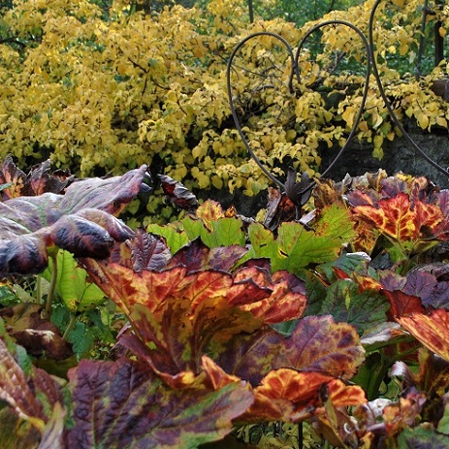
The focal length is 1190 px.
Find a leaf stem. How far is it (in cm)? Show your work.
Location: (52, 284)
Edge pixels: (48, 318), (56, 249)
Apparent size = √((56 - 48)² + (318 - 249)²) = 69 px
True size ≈ 11.0 cm
Distance = focal length · true size / apparent size = 1190 · 11.0 / 69 = 189.7 cm
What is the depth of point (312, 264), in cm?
215.4
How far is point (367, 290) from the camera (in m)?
1.89
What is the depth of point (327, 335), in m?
1.61
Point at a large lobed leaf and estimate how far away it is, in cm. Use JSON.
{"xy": [28, 222], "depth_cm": 171.0}
